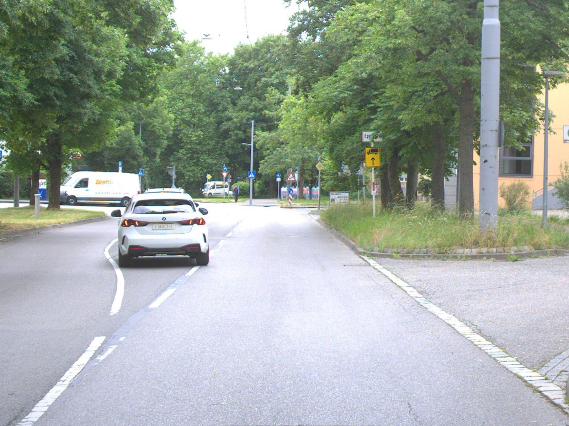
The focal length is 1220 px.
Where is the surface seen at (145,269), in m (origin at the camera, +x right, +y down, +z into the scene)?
(-2.64, 1.07, 23.25)

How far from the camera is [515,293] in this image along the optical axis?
17337 millimetres

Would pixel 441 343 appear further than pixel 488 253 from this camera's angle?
No

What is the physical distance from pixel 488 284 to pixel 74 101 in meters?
23.7

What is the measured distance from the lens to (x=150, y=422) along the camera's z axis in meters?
8.11

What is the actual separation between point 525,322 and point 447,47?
16.7 m

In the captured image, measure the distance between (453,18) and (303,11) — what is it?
15.4 meters

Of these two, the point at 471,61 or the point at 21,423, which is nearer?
the point at 21,423

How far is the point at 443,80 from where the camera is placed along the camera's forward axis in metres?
34.3

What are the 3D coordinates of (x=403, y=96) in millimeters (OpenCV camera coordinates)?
(3435, -3325, 35029)

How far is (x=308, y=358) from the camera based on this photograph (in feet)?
36.5

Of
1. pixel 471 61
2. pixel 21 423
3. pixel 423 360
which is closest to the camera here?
pixel 21 423

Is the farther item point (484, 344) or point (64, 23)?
point (64, 23)

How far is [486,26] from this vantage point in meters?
28.2

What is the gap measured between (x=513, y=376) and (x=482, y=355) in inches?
45.1

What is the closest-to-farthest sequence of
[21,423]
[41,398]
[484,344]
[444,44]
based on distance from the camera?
[21,423] → [41,398] → [484,344] → [444,44]

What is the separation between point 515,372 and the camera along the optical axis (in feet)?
33.8

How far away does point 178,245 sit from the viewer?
76.4 ft

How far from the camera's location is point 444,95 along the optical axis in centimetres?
3201

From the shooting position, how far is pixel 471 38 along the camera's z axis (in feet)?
92.1

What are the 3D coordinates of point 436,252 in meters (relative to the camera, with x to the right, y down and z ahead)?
(3.26, 0.86, 26.19)

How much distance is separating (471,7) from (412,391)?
67.3 feet

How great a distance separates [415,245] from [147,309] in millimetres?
12317
